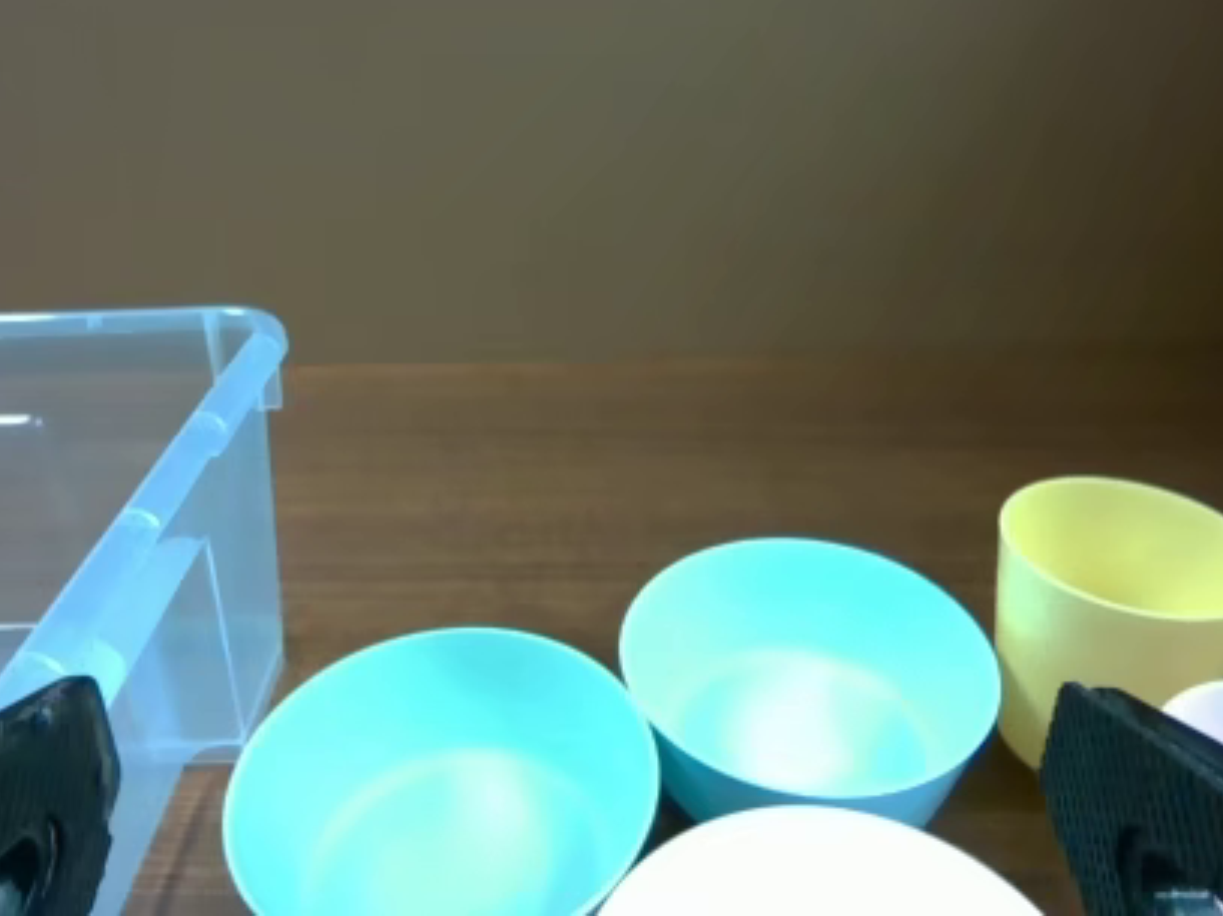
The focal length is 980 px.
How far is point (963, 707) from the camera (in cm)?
30.8
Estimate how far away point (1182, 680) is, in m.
0.284
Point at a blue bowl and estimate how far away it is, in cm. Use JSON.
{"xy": [443, 791], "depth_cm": 31.7}
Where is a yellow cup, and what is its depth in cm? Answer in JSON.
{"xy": [1137, 575], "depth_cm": 33.8}
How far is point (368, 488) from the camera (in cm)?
49.5
